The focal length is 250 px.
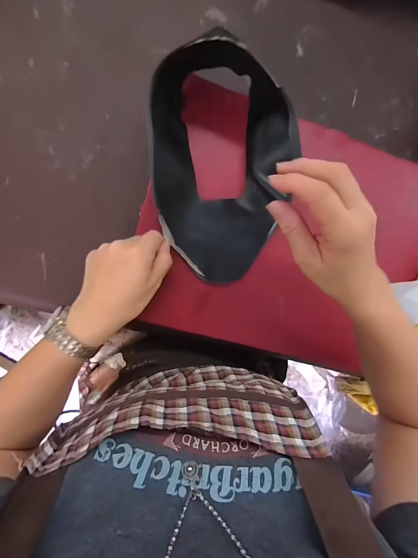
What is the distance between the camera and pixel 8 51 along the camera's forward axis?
281 mm

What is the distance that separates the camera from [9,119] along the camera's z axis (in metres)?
0.288

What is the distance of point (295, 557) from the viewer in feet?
0.527

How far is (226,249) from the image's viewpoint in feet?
1.073

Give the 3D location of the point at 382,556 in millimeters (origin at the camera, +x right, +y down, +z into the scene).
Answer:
(111, 177, 161)

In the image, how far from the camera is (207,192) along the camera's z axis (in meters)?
0.333

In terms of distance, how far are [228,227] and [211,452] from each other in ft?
0.785

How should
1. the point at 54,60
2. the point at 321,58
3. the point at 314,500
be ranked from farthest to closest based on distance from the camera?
1. the point at 321,58
2. the point at 54,60
3. the point at 314,500

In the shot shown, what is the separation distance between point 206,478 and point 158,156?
0.293m

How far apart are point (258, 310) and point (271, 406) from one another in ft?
0.409

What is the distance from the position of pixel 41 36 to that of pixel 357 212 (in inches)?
15.27

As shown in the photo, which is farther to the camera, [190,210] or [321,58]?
[321,58]

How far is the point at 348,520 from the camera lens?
17.5cm

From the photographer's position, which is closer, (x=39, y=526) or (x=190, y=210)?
(x=39, y=526)

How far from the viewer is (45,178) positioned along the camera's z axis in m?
0.303

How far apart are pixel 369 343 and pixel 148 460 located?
9.18 inches

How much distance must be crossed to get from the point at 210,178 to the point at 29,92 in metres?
0.227

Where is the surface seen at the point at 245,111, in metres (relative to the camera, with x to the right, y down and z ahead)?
(0.044, -0.204, 0.308)

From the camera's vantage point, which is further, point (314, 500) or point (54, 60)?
point (54, 60)

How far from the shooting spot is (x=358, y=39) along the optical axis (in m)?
0.339

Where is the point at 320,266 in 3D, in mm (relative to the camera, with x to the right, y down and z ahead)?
(94, -10, 212)

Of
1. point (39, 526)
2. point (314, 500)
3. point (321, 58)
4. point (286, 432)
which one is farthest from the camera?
point (321, 58)

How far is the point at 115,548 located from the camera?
0.158 m
